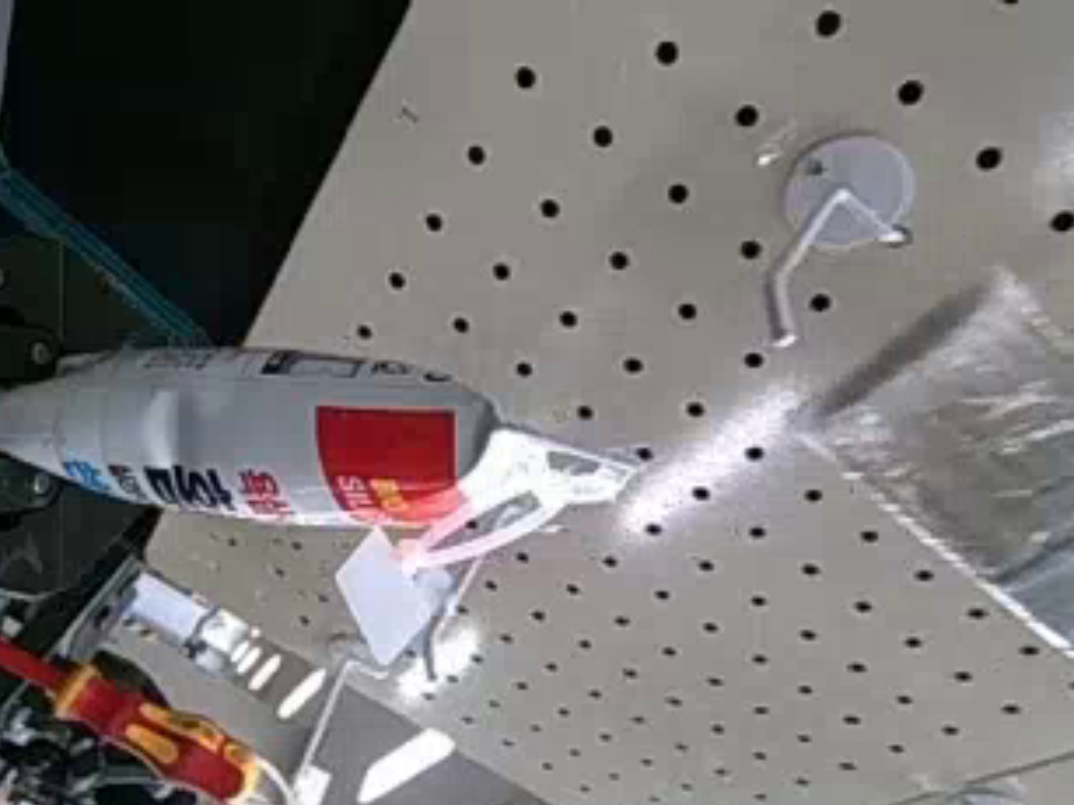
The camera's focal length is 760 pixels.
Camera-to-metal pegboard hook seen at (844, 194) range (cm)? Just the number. 21.5
